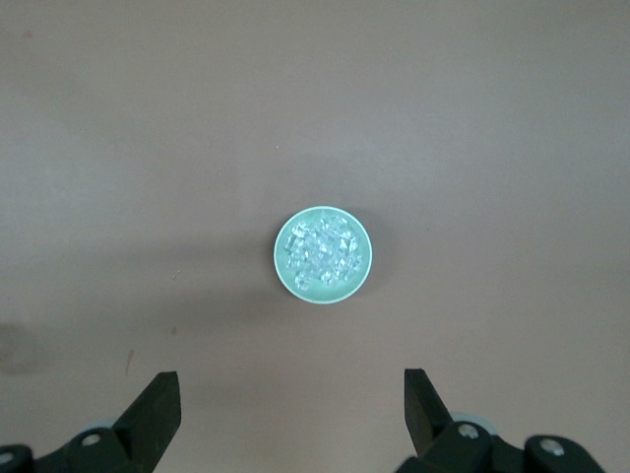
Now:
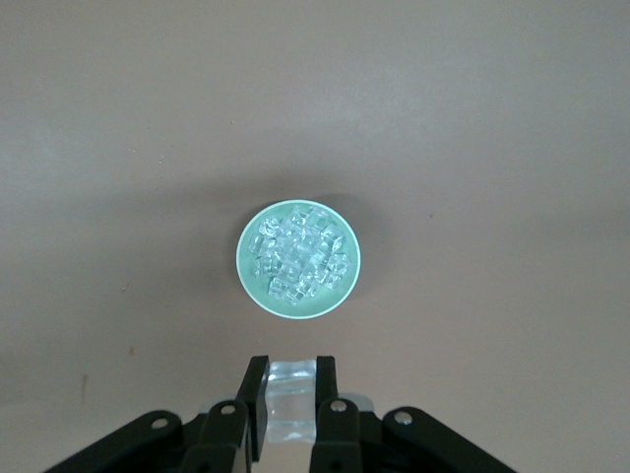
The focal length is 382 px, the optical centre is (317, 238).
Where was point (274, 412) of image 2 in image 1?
moved
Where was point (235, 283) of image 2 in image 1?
[271, 274]
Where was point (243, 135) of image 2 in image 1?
[284, 157]
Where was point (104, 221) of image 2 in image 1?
[167, 218]
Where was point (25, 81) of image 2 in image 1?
[123, 108]
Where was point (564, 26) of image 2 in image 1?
[529, 91]
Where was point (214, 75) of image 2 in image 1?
[266, 111]
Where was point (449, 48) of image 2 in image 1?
[444, 102]
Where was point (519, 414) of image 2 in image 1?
[501, 407]
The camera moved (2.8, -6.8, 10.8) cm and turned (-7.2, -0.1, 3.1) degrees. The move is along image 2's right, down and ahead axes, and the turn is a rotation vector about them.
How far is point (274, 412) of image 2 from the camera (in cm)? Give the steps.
Match in image 1: it moved, so can't triangulate
Estimated depth ≈ 14.5 cm
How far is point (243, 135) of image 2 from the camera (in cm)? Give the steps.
Match in image 1: (284, 157)
Lens distortion: small
Without the rotation = (284, 157) rotated by (7.2, 0.1, -3.1) degrees = (278, 107)
Parallax in x = 278 - 243 = 35 px
Pixels from centre = 278 - 317 = -39 px
Depth = (focal length × move right - pixels from centre × move ahead) / parallax = (382 × 2.8 - (-39) × 10.8) / 35 = (1069.6 - (-421.2)) / 35 = 1490.8 / 35 = 42.6 cm
